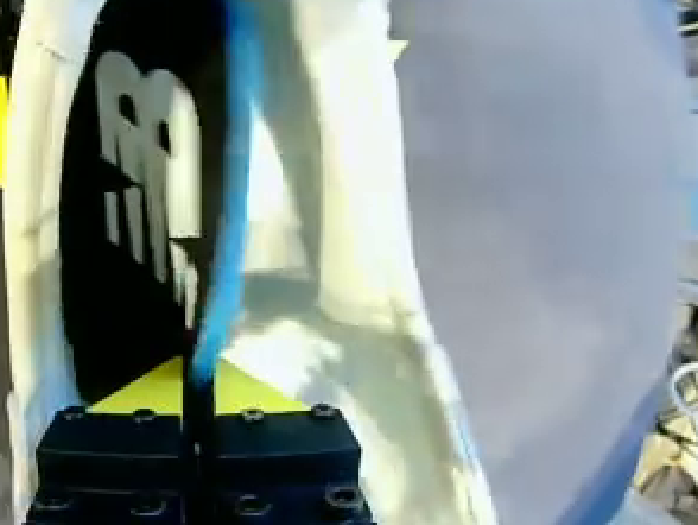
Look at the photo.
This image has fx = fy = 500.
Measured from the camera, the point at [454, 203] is 21 centimeters away.
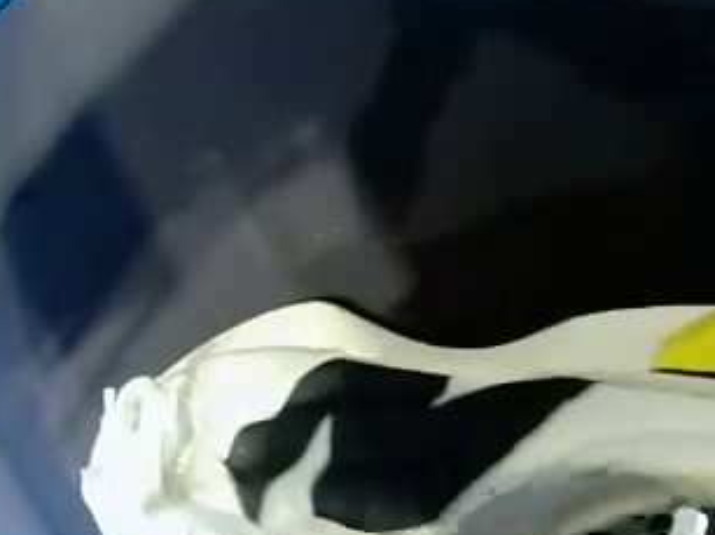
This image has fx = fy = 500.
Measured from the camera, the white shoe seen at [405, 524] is 8 centimeters away.
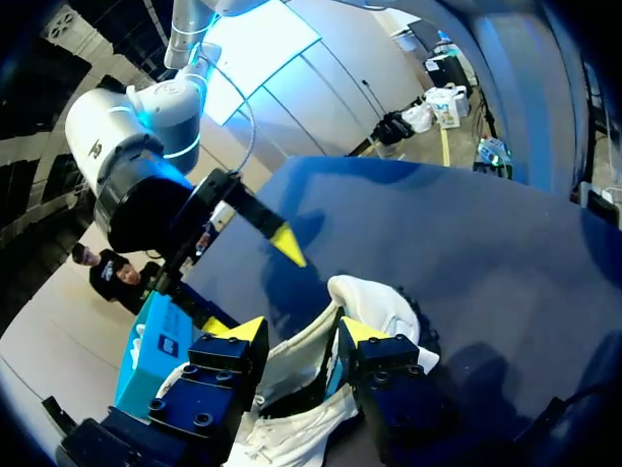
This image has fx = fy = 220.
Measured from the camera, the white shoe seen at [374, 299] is 11 centimeters away.
